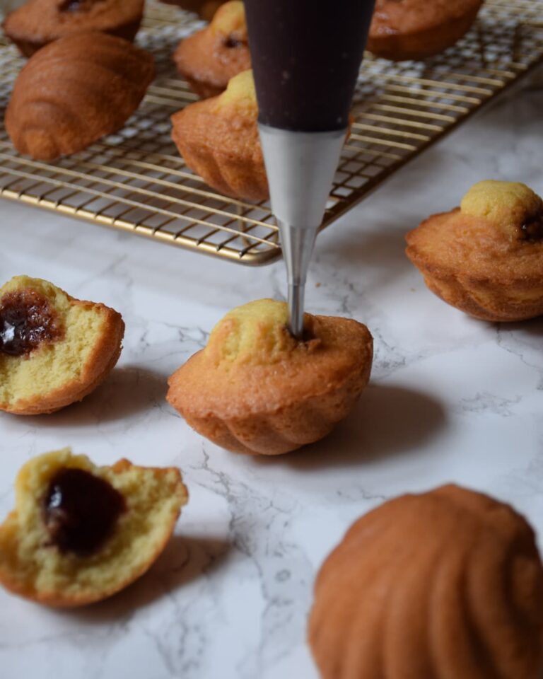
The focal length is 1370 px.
**Question:** How about the jam center at (80, 511), does it exceed 1.2 centimetres across?
**Answer:** Yes.

**Question:** Actual length of the metal piping nozzle, please. I need it in cm.
**Answer:** Roughly 6.0 centimetres.

**Question:** Please tell me the depth of the metal piping nozzle as seen from the camera. I need it in cm.
**Answer:** Roughly 40.7 centimetres.

**Question:** what depth is the jam center at (80, 511) at
I need it in cm.
**Answer:** Roughly 40.7 centimetres.

